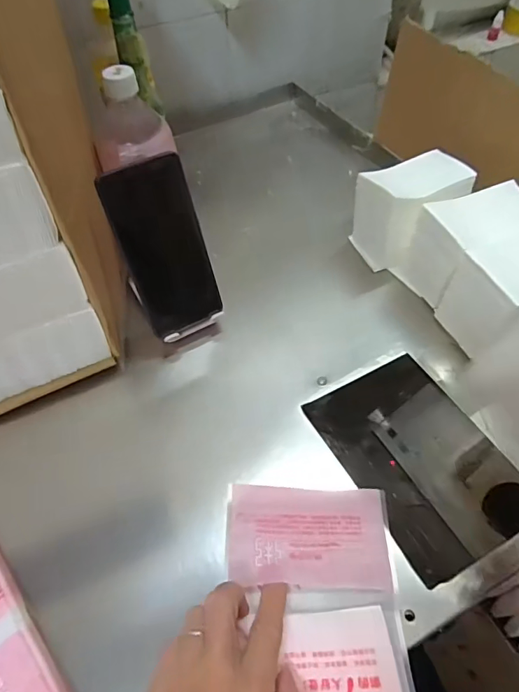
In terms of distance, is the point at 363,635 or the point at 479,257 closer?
the point at 363,635

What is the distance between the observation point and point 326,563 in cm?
34.6

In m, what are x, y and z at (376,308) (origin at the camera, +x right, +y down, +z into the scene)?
(0.129, -0.042, 0.513)

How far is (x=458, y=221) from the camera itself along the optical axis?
0.423 metres

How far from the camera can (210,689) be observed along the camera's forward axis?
263mm

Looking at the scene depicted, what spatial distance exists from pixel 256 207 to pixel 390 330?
25.4 cm

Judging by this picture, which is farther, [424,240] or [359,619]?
[424,240]

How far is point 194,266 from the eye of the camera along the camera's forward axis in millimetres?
444

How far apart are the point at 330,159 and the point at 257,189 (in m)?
0.120

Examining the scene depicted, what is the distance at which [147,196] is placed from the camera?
39.6cm

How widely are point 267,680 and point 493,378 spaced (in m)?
0.290

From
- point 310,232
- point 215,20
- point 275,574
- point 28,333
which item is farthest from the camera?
point 215,20

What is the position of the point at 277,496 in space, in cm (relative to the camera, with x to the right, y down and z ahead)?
(1.4, 12.0, 37.1)

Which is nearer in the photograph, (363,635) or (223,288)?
(363,635)

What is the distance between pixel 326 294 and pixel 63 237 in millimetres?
297

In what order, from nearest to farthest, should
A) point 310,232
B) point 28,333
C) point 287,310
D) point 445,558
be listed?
point 28,333
point 445,558
point 287,310
point 310,232

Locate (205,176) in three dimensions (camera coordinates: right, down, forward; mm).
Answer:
(-78, -244, 658)

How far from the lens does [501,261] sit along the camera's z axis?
0.400 m

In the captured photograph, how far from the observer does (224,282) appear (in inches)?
21.15

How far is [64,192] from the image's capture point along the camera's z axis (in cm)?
33.4

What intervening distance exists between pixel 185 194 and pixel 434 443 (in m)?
0.392

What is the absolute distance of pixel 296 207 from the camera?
611 mm

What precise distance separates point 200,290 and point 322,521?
0.240 meters
